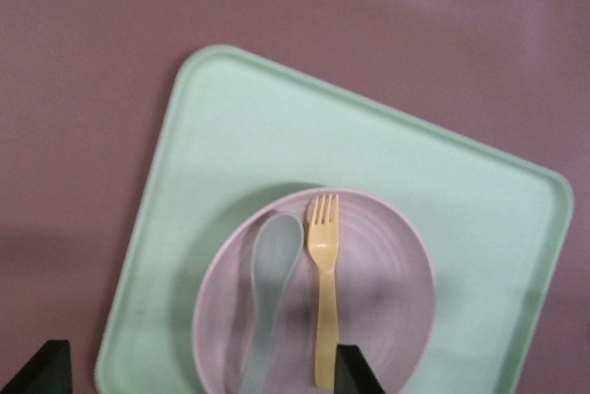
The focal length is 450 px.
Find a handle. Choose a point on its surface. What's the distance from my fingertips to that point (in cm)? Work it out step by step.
Where the fingertips would meet: pixel (203, 369), depth: about 16.4 cm
Handle: pixel (327, 326), depth: about 34.4 cm
Forward = object depth - fingertip depth = 34.4 - 16.4 = 18.0 cm
Right of the fingertips: about 8.4 cm
Down from the fingertips: about 3.6 cm
Straight-line distance = sqrt(forward^2 + right^2 + down^2) = sqrt(18.0^2 + 8.4^2 + 3.6^2) = 20.2 cm
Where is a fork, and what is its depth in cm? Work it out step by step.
Position in the image: (322, 240)
Edges: (322, 196), (322, 387)
Size in the image = 387 - 196 = 191 px
True size: about 14.8 cm
Distance from the camera = focal length * true size / size in the image = 450 * 14.8 / 191 = 34.9 cm
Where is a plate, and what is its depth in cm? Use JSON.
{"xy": [384, 268], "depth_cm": 36.0}
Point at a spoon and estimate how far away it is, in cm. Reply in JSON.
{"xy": [278, 245], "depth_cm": 32.4}
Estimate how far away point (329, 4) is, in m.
0.33
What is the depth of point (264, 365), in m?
0.33
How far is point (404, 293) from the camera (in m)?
0.36
